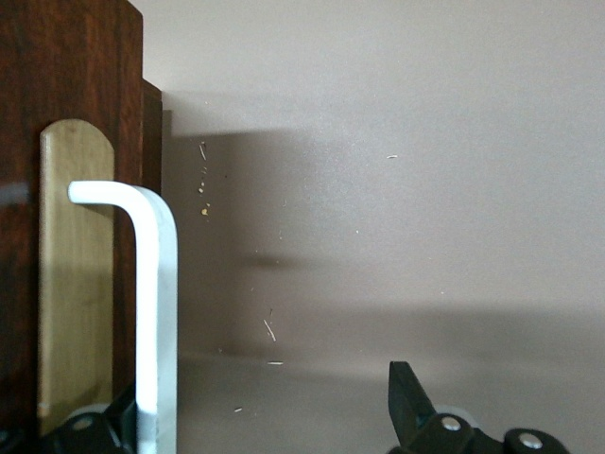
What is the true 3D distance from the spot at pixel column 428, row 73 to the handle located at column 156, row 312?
around 0.222 meters
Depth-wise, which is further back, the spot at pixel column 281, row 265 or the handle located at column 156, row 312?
the spot at pixel column 281, row 265
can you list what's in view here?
there's a dark wooden piece with a lighter wood plate and a white bent handle on it, a greyish surface with little bits of debris, and black gripper parts at the bottom.
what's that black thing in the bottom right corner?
it looks like one of the gripper's black fingers, with silver screws in it.
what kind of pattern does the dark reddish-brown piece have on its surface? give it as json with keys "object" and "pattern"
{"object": "dark reddish-brown piece", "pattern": "wood grain"}
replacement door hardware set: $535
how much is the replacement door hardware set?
$535
